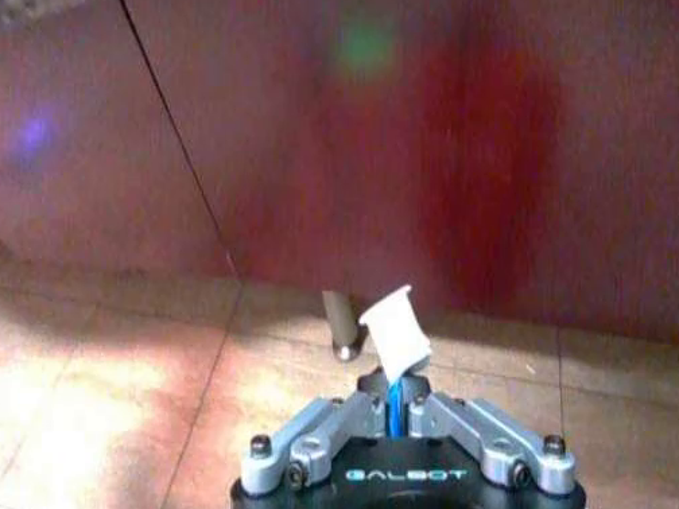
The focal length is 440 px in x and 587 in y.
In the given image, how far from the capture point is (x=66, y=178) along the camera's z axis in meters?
0.61

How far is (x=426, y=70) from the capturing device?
1.227 ft

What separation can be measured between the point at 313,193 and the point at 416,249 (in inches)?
5.17

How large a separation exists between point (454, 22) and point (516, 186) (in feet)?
0.48

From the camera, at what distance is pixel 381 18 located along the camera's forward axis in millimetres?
357

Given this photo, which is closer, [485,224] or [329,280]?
[485,224]

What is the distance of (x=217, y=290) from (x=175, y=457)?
10.34 inches

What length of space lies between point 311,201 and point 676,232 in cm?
37.8

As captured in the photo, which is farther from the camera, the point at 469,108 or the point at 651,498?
the point at 651,498

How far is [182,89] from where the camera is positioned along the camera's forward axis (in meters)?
0.46

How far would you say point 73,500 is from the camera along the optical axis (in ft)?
2.46

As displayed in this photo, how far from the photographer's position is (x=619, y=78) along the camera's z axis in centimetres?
33.1

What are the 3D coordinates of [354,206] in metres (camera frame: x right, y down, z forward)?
(0.019, -0.041, 0.500)

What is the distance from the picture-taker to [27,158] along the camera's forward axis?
1.986ft

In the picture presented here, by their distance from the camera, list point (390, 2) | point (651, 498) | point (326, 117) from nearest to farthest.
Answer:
point (390, 2), point (326, 117), point (651, 498)

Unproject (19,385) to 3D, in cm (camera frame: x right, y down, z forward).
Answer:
(-60.8, 18.7, 88.0)

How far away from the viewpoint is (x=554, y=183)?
1.336 feet
